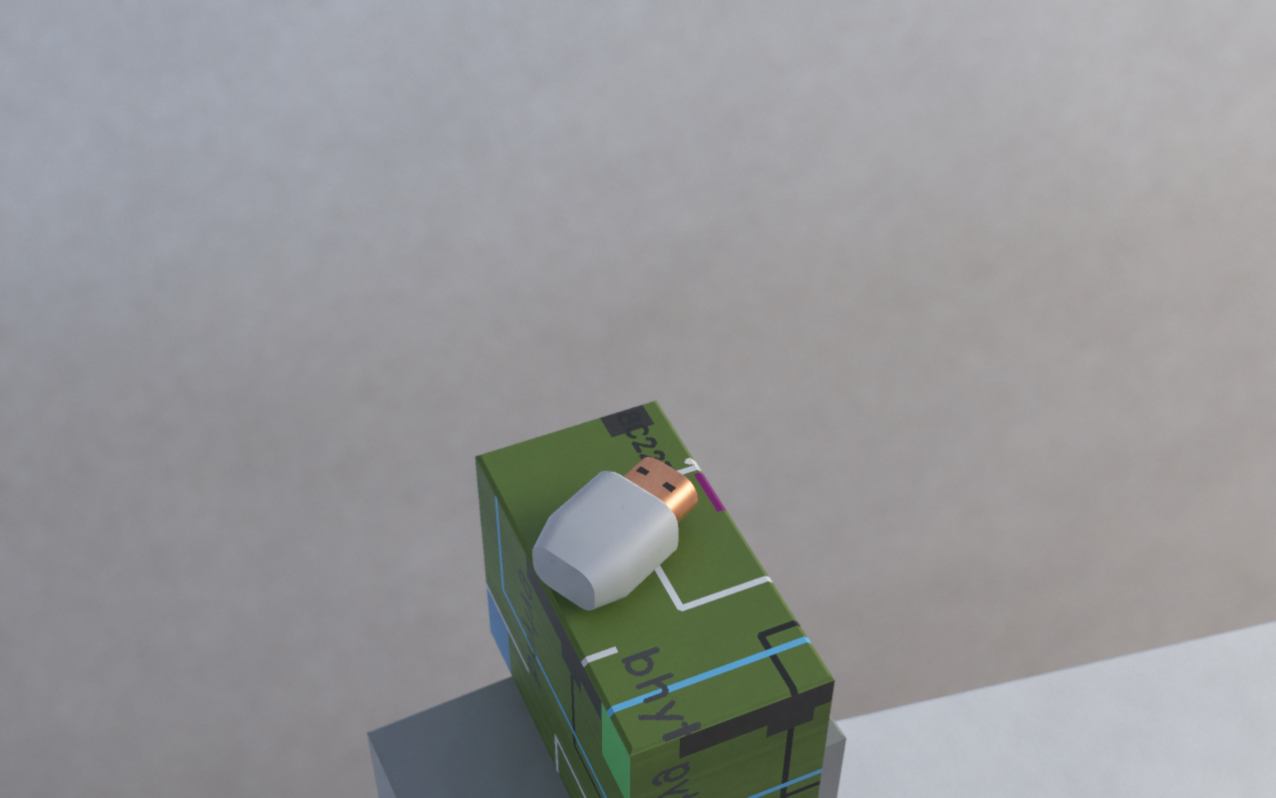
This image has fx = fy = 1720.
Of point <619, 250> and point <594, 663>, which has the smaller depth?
point <594, 663>
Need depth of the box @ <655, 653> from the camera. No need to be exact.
266 millimetres
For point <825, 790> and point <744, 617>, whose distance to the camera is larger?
point <825, 790>
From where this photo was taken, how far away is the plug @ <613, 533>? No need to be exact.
268 millimetres
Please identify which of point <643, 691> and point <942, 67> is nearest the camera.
point <643, 691>
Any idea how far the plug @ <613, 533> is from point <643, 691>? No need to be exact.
25 millimetres
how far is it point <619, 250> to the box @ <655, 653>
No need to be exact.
412 millimetres
